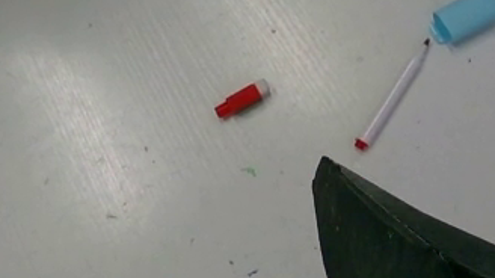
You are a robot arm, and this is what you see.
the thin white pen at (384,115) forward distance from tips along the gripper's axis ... 17 cm
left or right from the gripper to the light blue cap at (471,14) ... Right
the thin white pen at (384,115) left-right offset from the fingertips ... Right by 15 cm
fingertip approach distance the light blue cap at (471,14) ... 21 cm
